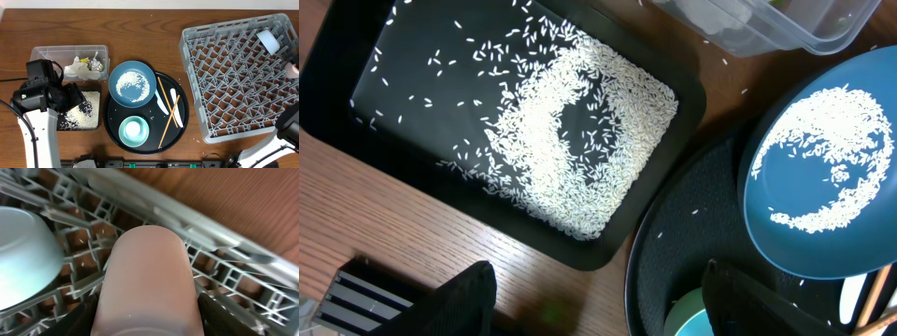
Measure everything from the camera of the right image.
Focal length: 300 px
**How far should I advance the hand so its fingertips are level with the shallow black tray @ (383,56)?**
19.9 centimetres

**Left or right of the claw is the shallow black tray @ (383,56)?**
left

